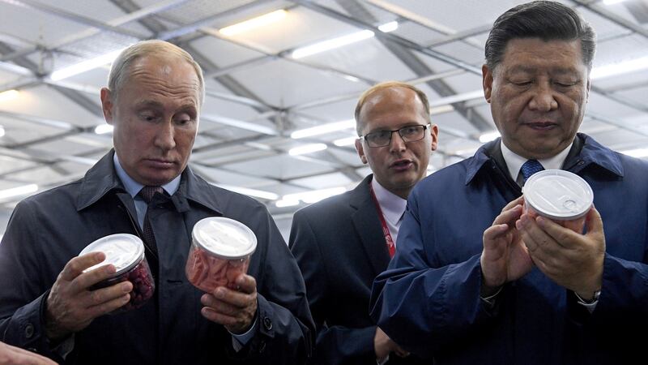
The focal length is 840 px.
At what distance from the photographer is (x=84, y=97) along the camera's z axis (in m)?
9.85

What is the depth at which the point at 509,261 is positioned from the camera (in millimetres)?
1659

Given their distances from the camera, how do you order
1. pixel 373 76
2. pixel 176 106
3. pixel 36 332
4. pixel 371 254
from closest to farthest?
pixel 36 332
pixel 176 106
pixel 371 254
pixel 373 76

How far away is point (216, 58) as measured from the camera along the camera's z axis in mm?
8734

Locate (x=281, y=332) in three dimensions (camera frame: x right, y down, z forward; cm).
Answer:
(-10, 35, 196)

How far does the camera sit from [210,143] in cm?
1136

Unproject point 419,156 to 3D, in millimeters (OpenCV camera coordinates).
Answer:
(315, -86, 2764)

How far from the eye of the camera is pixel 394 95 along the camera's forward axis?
2.83 metres

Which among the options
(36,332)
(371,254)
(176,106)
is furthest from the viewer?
(371,254)

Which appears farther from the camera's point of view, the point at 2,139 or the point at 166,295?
the point at 2,139

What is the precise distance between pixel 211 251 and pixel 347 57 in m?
6.62

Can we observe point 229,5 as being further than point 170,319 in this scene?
Yes

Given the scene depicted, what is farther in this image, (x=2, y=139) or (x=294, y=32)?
(x=2, y=139)

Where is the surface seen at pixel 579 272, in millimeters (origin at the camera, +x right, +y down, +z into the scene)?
(467, 165, 1541)

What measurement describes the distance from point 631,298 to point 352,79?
7171 mm

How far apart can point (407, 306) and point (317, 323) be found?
0.85 meters

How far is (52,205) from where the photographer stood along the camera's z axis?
200 cm

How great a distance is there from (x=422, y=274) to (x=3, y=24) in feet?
22.5

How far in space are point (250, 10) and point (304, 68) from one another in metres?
1.62

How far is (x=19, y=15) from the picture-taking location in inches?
293

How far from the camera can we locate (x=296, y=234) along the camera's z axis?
2.64m

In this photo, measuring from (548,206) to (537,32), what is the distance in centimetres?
48

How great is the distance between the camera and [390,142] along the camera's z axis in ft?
9.02
